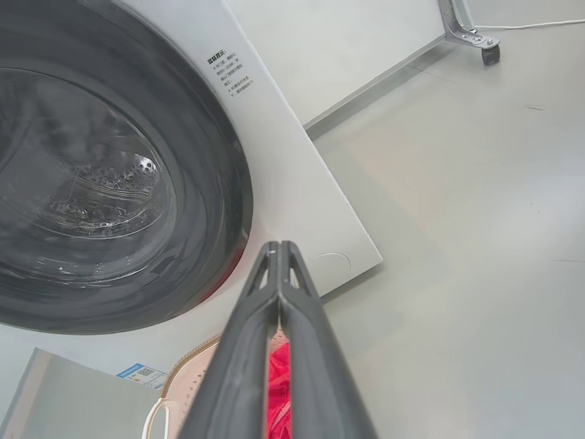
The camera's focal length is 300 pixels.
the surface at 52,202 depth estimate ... 42.2 cm
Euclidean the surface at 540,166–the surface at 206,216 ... 60.8 cm
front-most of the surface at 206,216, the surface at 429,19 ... the surface at 206,216
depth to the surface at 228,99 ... 35.4 cm
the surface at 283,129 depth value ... 39.1 cm
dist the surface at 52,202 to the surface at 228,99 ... 29.9 cm
